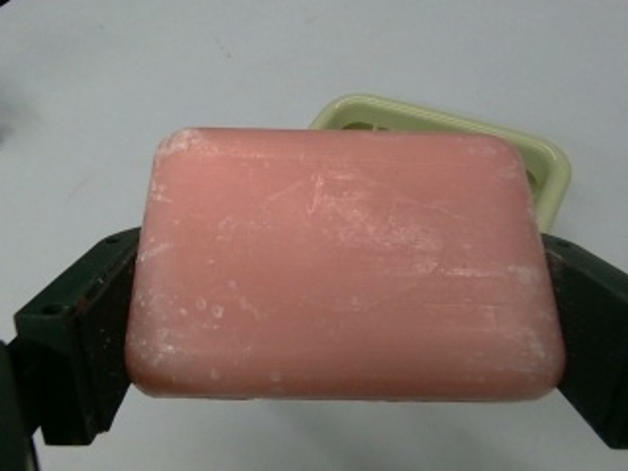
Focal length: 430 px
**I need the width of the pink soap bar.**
5 centimetres

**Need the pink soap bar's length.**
7 centimetres

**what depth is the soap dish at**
23 centimetres

